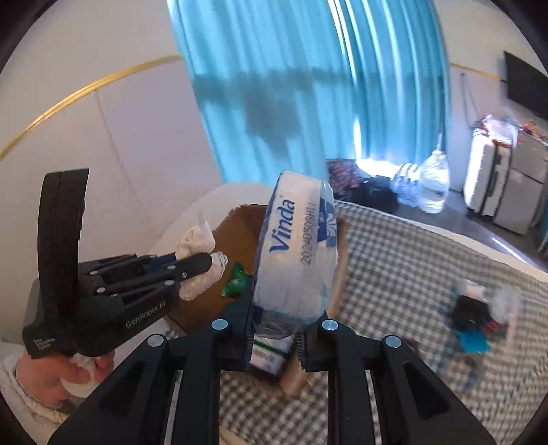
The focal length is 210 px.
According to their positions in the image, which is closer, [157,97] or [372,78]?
[157,97]

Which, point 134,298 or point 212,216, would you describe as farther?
point 212,216

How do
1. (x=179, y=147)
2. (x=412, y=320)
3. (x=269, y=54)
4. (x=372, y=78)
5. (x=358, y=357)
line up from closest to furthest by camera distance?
(x=358, y=357) → (x=412, y=320) → (x=179, y=147) → (x=269, y=54) → (x=372, y=78)

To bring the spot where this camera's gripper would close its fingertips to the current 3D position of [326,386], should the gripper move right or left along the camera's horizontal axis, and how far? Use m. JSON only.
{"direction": "right", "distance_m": 0.079}

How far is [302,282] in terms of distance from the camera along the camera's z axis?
69 millimetres

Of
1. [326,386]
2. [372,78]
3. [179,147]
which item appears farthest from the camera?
[372,78]

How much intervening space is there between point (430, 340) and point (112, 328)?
1.366 feet

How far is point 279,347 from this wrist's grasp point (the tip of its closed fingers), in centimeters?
15.8

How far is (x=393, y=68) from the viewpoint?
119.6 centimetres

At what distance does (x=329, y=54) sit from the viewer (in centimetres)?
118.7

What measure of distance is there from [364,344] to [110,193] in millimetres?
694

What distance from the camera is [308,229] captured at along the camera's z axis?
0.08m

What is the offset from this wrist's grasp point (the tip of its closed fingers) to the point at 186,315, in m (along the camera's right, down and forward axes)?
(-0.154, 0.115, 0.197)

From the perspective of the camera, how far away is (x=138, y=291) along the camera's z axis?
9.9 centimetres

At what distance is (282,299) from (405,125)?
6.838 ft

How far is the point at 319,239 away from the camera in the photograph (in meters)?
0.08

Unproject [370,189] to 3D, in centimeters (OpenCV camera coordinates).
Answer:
(73.9, -30.9, 148.8)

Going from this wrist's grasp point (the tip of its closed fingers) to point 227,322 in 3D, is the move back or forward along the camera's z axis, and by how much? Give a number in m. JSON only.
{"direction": "back", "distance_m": 0.054}

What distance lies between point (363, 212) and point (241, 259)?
308 mm

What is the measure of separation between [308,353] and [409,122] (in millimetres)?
2077

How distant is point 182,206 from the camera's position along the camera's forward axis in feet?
2.35

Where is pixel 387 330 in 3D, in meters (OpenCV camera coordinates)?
(0.196, 0.174, 0.295)

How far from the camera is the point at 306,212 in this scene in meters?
0.08

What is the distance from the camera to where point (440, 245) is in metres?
0.35

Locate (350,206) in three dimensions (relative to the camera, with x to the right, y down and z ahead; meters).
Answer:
(0.194, -0.058, 0.509)

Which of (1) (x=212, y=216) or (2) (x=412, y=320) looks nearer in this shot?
(2) (x=412, y=320)

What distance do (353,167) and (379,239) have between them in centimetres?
140.2
